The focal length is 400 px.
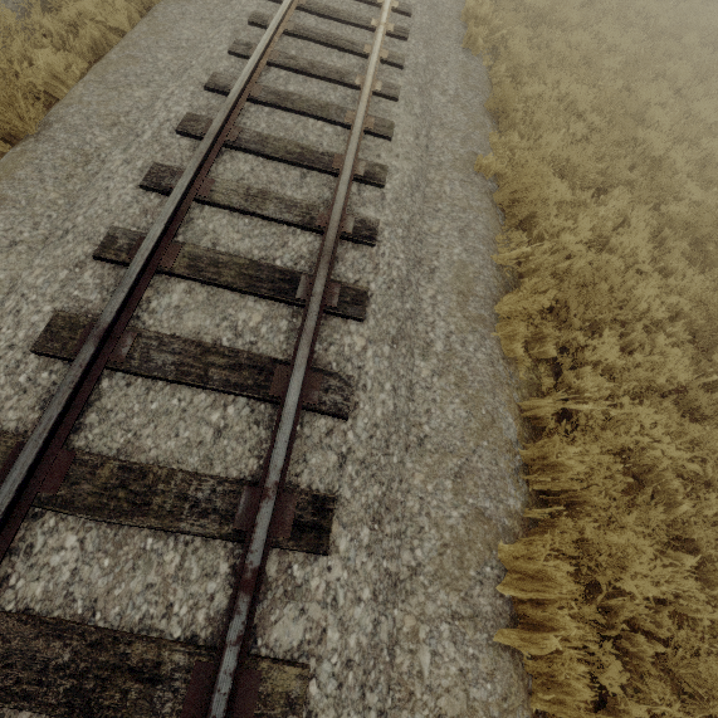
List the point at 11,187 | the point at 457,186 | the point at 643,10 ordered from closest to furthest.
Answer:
1. the point at 11,187
2. the point at 457,186
3. the point at 643,10

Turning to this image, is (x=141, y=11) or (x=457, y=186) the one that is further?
(x=141, y=11)

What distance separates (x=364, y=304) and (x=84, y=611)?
3.00 m

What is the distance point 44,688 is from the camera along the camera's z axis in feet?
7.18

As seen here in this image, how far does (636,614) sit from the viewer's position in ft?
11.6

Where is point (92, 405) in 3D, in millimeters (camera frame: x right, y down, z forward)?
(-1985, 343, 2946)

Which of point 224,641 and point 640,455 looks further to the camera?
point 640,455

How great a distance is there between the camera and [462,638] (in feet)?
9.62

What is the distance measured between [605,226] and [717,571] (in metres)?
4.26

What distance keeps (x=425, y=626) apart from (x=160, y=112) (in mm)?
5901

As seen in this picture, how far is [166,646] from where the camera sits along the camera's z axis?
2383 mm

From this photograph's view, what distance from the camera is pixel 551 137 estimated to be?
6449mm

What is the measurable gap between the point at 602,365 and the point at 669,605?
2343mm

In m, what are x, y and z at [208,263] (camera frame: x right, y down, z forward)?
(-1.42, -0.90, 3.69)

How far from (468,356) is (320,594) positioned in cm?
249

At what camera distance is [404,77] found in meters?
6.15

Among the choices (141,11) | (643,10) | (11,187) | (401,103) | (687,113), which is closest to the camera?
(11,187)

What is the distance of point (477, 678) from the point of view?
2838 millimetres

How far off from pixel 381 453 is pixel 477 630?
4.53 ft

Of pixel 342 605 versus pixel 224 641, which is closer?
pixel 224 641

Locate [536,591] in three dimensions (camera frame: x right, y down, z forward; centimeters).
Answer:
(128, 168, 303)

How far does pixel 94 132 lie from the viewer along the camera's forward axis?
4435 mm

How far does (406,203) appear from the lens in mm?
4815
